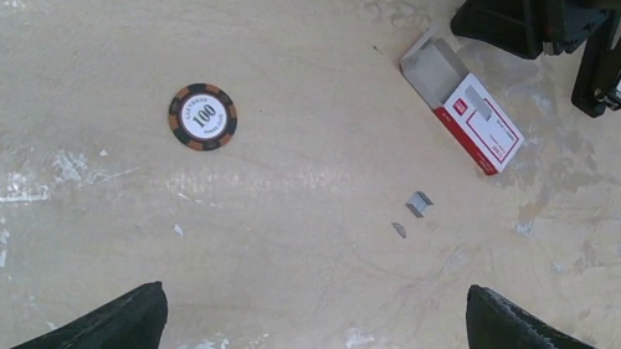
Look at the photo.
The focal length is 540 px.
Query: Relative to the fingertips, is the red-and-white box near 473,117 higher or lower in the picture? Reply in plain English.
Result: In the picture, the red-and-white box near 473,117 appears higher than the fingertips.
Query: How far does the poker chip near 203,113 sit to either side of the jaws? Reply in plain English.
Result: Maybe 3.0 inches left.
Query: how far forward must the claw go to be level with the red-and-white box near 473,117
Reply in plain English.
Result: Around 8.7 inches forward.
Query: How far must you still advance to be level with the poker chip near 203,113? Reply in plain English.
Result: Close to 6.7 inches.
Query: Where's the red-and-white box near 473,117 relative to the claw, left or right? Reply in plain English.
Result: Right, as far as I can tell.
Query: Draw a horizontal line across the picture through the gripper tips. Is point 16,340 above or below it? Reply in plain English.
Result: Point 16,340 appears below the gripper tips in the picture.
